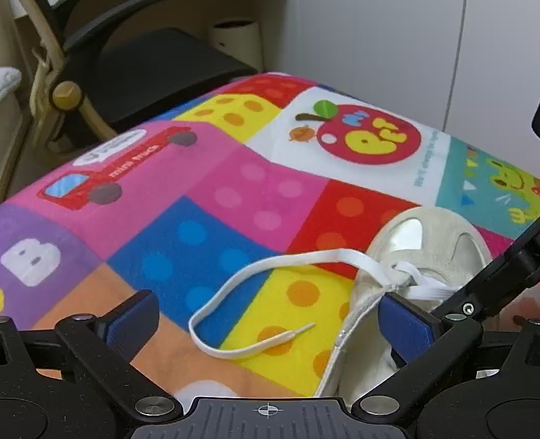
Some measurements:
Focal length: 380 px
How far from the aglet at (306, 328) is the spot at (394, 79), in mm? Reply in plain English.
The distance from the spot at (394, 79) to the aglet at (306, 328) is 759 mm.
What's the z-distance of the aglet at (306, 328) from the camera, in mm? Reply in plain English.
Seen from the camera, the aglet at (306, 328) lies at a depth of 241 mm.
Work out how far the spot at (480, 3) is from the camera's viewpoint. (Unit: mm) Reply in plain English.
Along the camera's viewing axis, the spot at (480, 3) is 497 mm out.
